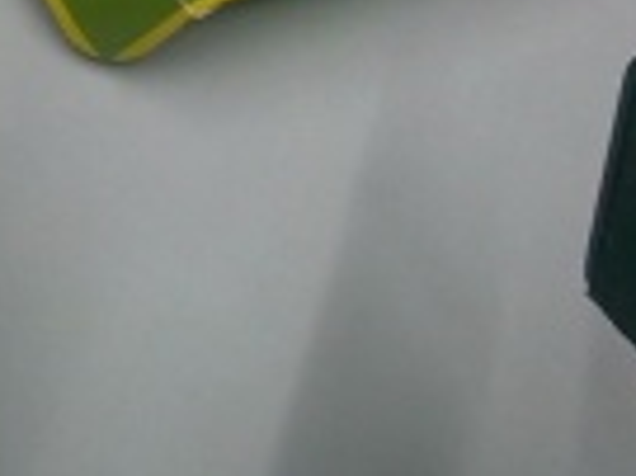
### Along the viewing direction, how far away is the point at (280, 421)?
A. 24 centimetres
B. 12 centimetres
B

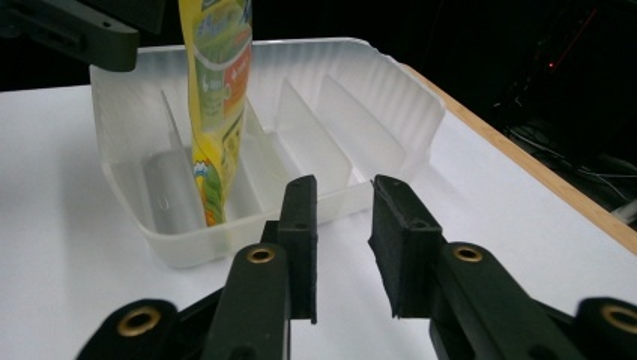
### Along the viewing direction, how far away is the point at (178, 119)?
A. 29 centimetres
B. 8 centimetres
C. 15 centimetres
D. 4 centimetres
A

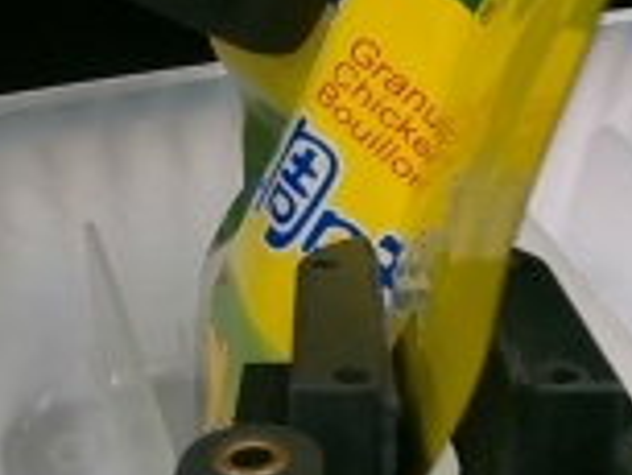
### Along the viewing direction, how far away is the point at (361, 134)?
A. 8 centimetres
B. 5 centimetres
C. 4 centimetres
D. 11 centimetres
D

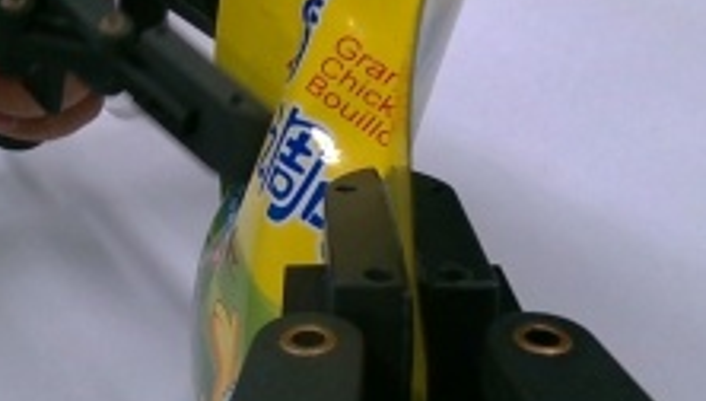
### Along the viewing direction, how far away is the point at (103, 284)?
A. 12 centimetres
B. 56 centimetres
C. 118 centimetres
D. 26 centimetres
D

